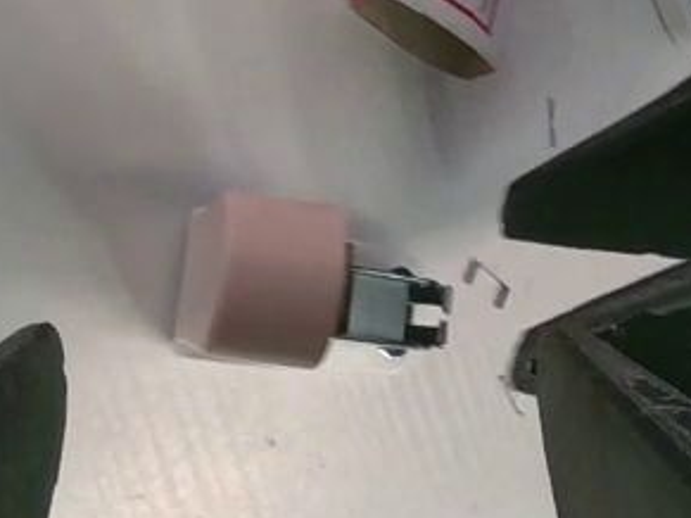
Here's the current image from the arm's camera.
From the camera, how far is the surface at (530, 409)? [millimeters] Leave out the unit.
261
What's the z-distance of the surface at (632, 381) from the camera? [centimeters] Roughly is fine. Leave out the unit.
12
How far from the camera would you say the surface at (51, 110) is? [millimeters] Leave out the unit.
178
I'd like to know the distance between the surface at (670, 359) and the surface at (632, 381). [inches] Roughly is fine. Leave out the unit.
3
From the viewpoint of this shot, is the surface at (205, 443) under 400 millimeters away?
yes
